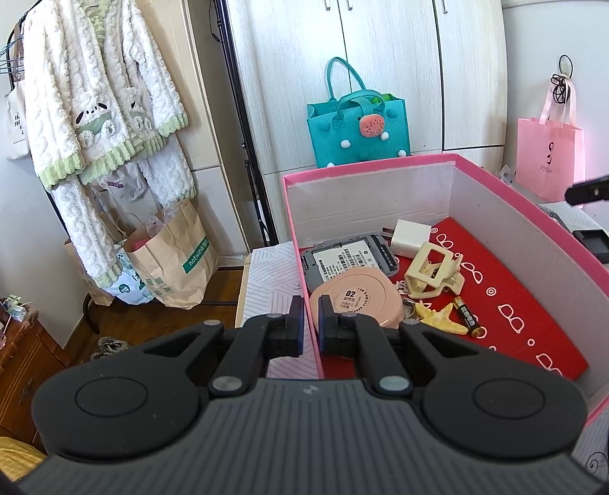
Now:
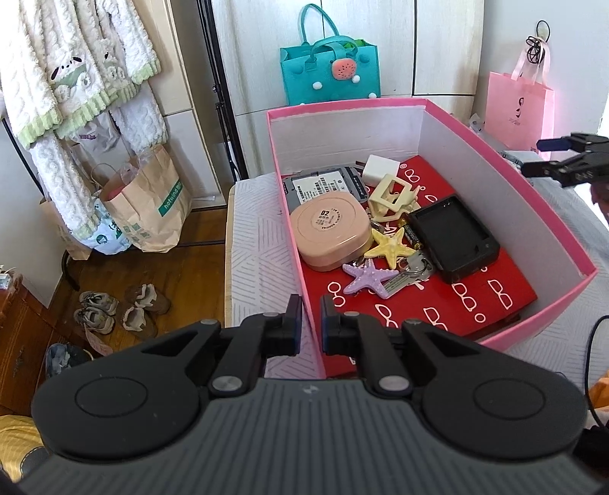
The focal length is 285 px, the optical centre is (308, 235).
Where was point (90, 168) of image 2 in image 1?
[117, 216]
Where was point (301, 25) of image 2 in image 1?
[327, 80]
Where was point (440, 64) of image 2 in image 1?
[468, 114]
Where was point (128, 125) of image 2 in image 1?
[155, 178]
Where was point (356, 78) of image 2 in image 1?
[385, 135]
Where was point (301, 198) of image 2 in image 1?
[323, 274]
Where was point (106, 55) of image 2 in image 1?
[132, 104]
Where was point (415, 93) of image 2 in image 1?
[445, 148]
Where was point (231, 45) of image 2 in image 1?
[258, 100]
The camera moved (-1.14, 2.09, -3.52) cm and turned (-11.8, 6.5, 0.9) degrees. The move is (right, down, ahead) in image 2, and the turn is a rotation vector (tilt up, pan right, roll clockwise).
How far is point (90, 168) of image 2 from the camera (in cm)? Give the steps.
Same point in image 1: (117, 216)
Lens distortion: too large to triangulate
Depth by eye ≈ 107.8 cm
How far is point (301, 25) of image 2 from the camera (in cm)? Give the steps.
Same point in image 1: (327, 80)
Lens distortion: too large to triangulate
Depth by eye ≈ 77.0 cm
